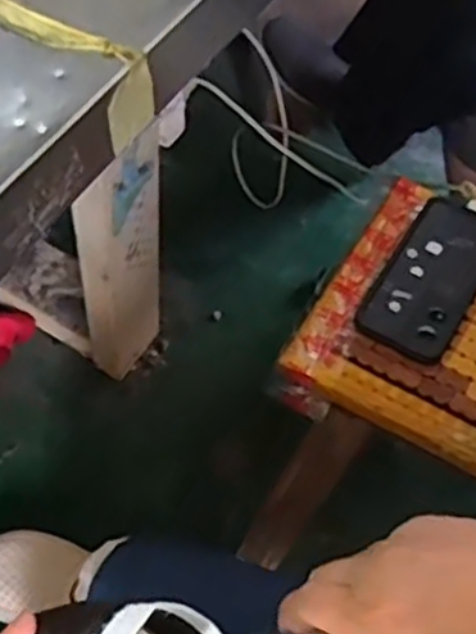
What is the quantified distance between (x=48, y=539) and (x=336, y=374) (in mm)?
503

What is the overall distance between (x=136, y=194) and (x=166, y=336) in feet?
1.267

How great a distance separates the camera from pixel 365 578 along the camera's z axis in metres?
0.357

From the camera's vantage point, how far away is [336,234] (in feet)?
4.631

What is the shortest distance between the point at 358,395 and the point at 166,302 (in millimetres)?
644

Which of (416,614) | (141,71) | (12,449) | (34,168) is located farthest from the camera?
(12,449)

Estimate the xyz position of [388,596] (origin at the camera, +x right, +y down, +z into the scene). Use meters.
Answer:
(0.063, 0.117, 0.345)

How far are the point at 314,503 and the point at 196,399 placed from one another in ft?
1.111

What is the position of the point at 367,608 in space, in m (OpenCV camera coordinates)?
(0.055, 0.123, 0.346)

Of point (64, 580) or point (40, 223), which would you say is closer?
point (40, 223)

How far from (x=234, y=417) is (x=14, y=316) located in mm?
342

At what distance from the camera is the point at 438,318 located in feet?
2.382

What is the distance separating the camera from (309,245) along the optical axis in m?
1.407

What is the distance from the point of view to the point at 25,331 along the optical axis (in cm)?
118.3

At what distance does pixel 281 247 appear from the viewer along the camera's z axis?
1365 millimetres

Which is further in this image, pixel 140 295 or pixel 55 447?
pixel 55 447

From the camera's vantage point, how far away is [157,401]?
3.857 feet

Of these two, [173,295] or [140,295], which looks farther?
[173,295]

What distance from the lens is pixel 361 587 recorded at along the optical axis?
0.355 m

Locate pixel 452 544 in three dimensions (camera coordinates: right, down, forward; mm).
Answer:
(92, 98, 356)

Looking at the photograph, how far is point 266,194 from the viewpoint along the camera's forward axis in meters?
1.091

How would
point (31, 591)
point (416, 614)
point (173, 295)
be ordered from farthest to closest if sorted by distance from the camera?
point (173, 295) > point (31, 591) > point (416, 614)

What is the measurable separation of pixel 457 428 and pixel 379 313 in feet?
0.382
